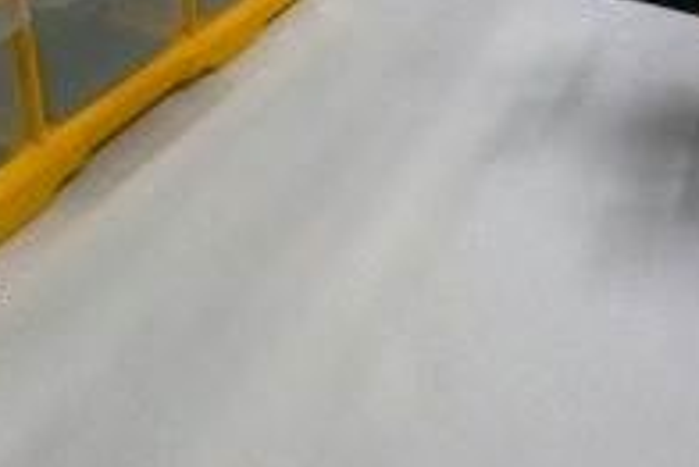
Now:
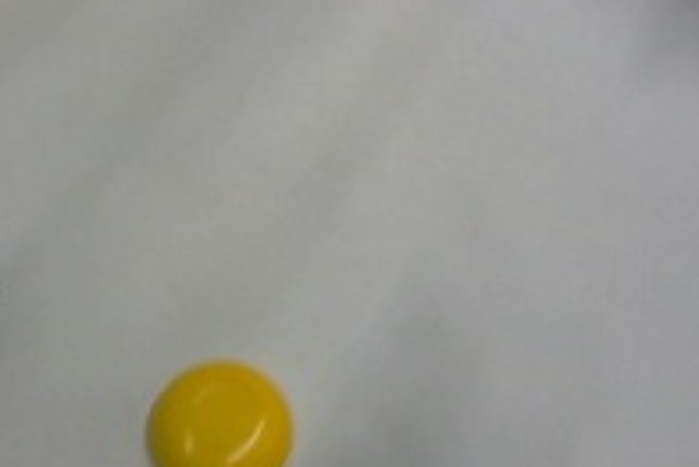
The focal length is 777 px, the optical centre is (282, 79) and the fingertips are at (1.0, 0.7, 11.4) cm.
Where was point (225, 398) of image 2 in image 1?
out of view
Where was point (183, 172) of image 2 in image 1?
[229, 382]
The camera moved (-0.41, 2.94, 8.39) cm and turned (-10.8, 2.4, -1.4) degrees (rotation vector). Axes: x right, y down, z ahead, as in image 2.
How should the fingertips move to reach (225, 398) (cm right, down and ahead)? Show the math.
Same point in image 1: out of view, so can't triangulate
Depth by eye ≈ 16.0 cm
Right of the camera = (x - centre x) × depth / focal length = (225 - 282) × 16.0 / 777 = -1.2 cm
Down from the camera = (y - centre y) × depth / focal length = (398 - 79) × 16.0 / 777 = 6.6 cm
From the fingertips = (right, down, depth) - fingertips = (-1.2, 6.6, 16.0) - (1.0, 0.7, 11.4) = (-2.2, 5.9, 4.6) cm
Between the fingers? no
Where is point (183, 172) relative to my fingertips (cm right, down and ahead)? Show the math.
Same point in image 1: (229, 382)
Lens distortion: small
Without the rotation = (229, 382) rotated by (10.8, -2.4, 1.4) degrees = (194, 222)
Disparity in y = 222 - 172 = 50 px
Pixels from centre = 222 - 79 = 143 px
Depth = (focal length × move down - pixels from centre × move ahead) / disparity = (777 × 2.94 - 143 × 8.39) / 50 = (2284.38 - 1199.77) / 50 = 1084.61 / 50 = 21.7 cm
Right of the camera = (x - centre x) × depth / focal length = (183 - 282) × 21.7 / 777 = -2.8 cm
Down from the camera = (y - centre y) × depth / focal length = (172 - 79) × 21.7 / 777 = 2.6 cm
From the fingertips = (right, down, depth) - fingertips = (-2.8, 2.6, 21.7) - (1.0, 0.7, 11.4) = (-3.8, 1.9, 10.3) cm
Between the fingers? no
